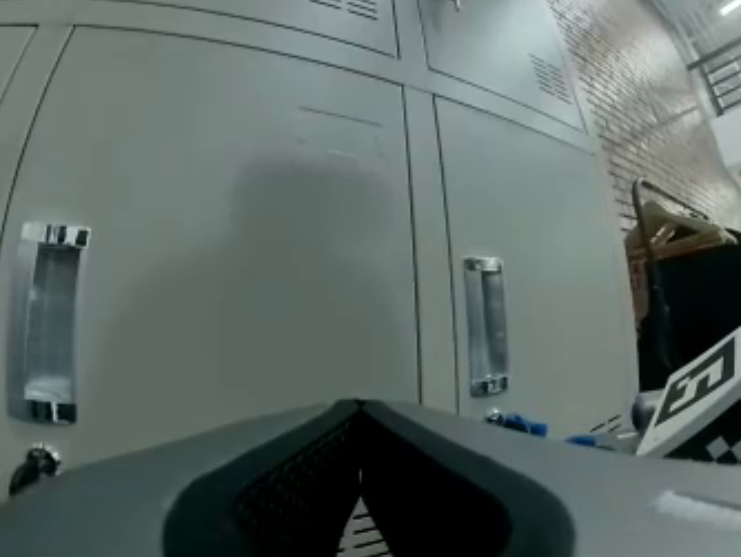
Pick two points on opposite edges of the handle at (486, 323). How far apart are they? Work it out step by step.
True size ≈ 10.6 cm
Endpoints: (482, 257), (491, 393)
Size in pixels = √((491 − 482)² + (393 − 257)²) = 136 px
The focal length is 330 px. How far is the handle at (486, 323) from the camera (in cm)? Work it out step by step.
Distance = focal length × true size / size in pixels = 330 × 10.6 / 136 = 25.7 cm
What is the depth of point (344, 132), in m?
0.237
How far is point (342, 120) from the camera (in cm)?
23.9
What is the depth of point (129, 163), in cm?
17.4
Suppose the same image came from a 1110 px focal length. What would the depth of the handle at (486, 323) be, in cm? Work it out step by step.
Distance = focal length × true size / size in pixels = 1110 × 10.6 / 136 = 86.5 cm
